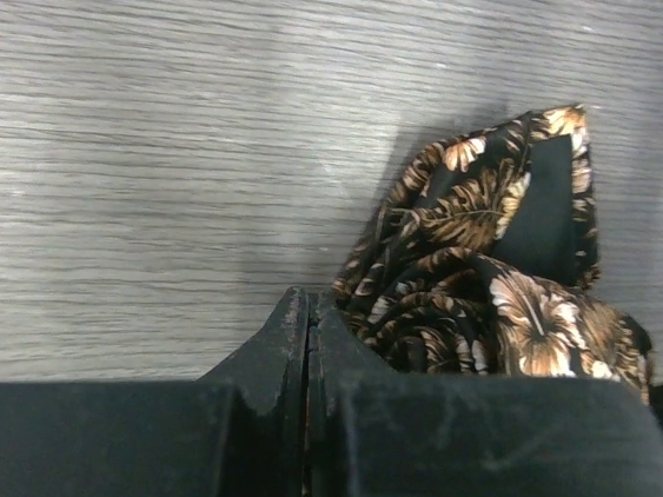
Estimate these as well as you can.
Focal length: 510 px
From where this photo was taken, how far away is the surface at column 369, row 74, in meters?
0.136 m
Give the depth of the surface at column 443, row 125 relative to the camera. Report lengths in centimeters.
14.6 cm
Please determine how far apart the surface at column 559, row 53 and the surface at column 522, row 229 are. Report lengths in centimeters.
5.2 cm
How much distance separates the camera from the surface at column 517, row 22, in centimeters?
14.2 cm
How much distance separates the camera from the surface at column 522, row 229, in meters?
0.154 m
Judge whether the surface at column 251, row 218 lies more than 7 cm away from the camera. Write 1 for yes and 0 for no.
1
